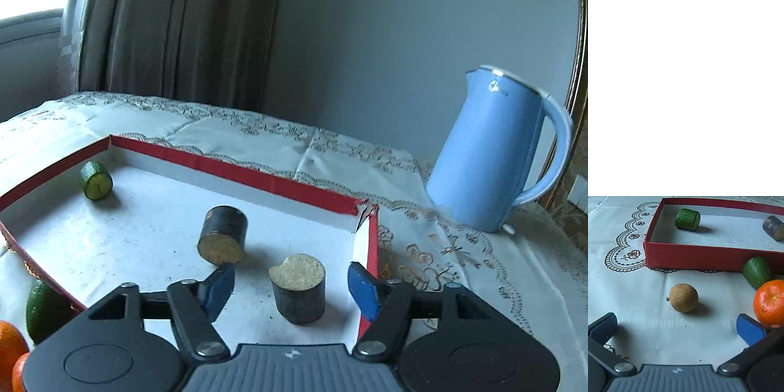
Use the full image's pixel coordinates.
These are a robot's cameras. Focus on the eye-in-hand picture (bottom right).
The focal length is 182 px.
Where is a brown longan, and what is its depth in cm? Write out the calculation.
Pixel: (683, 297)
Edge pixels: (677, 284), (690, 311)
Span in pixels = √((690 - 677)² + (311 - 284)²) = 30 px
True span ≈ 2.6 cm
Distance = focal length × true span / span in pixels = 182 × 2.6 / 30 = 15.8 cm
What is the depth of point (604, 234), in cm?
28.6
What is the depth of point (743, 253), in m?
0.185
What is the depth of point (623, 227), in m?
0.306
